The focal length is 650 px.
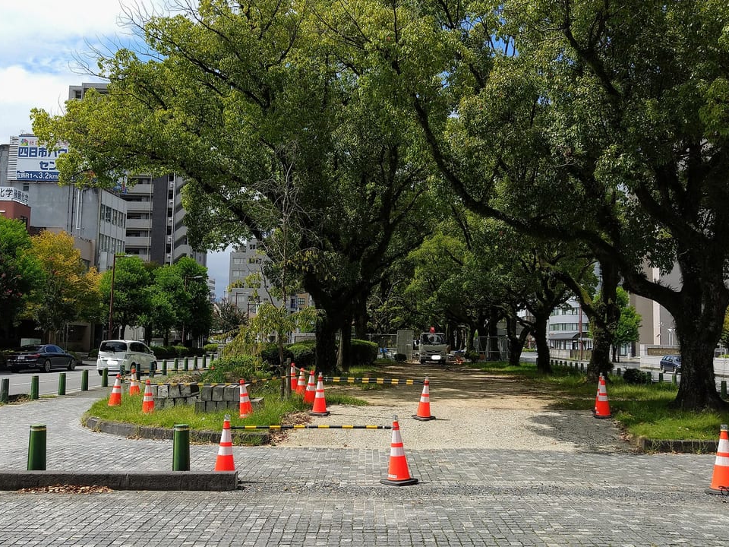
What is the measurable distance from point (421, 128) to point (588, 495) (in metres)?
11.1

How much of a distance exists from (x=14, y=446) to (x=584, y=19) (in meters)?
13.2

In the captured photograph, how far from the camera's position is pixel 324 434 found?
40.2 ft

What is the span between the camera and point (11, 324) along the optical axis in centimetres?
4115

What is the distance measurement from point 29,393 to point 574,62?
1823 centimetres

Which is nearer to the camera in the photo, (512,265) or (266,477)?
(266,477)

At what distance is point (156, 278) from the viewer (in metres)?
56.6

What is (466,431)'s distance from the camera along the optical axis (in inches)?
511

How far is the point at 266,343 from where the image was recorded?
1705 cm

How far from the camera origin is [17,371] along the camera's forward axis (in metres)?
31.7

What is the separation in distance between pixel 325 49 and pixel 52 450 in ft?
50.5

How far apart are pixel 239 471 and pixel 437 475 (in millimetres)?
2707

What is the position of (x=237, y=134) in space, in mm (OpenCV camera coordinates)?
(-3999, -4354, 20309)

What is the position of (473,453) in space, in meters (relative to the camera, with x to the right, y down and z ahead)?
(1.79, 2.97, 10.70)

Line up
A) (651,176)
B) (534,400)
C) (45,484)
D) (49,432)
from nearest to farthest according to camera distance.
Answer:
(45,484) → (49,432) → (651,176) → (534,400)

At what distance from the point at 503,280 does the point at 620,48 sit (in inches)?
637

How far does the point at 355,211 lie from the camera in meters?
22.9

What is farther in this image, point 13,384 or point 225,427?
point 13,384

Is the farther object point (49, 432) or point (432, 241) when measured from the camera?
point (432, 241)

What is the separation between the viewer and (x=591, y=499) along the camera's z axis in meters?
7.65

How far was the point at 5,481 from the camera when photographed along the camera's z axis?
25.3ft

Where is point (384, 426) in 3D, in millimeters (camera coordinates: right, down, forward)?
(393, 3001, 12717)

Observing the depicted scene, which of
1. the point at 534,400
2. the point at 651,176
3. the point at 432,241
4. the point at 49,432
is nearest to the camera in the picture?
the point at 49,432
